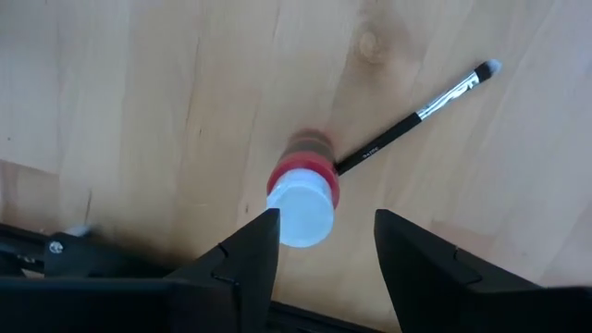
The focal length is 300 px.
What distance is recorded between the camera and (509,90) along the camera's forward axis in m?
0.186

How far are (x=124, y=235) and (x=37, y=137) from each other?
97 mm

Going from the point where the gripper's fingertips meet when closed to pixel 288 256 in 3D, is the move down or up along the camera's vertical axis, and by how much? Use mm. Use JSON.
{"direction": "down", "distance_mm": 50}

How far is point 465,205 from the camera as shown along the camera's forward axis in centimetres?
21.1

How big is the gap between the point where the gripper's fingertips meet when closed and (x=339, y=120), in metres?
0.106

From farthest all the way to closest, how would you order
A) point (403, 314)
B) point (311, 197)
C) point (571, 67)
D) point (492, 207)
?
point (492, 207) → point (571, 67) → point (311, 197) → point (403, 314)

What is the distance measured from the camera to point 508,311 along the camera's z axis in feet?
0.153

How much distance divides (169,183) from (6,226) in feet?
0.506

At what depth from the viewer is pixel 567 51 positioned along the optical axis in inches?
6.96

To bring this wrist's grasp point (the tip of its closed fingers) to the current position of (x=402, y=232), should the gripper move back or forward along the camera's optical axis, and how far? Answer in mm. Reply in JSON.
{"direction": "back", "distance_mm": 26}

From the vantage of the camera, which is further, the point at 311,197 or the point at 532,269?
the point at 532,269

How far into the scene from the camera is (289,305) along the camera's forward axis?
250 millimetres

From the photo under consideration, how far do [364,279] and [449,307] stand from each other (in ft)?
0.611

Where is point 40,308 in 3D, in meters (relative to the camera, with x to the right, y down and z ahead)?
(-0.031, 0.017, 0.036)

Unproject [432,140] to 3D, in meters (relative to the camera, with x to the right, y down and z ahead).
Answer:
(0.089, -0.020, 0.199)

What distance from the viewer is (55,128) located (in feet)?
0.718

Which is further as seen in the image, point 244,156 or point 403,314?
point 244,156

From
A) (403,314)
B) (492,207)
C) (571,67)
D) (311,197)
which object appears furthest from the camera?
(492,207)

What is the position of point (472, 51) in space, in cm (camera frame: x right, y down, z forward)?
(10.6, -7.2, 18.1)

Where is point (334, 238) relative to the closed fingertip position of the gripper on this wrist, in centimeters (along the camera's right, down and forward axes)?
(1.7, 3.3, 11.8)

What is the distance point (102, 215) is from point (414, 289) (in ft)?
0.814

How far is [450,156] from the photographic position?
20.2 centimetres

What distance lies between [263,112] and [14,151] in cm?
19.7

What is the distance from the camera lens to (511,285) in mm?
57

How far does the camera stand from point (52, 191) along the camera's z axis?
0.235 meters

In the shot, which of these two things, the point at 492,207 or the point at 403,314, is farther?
the point at 492,207

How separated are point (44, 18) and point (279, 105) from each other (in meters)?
0.165
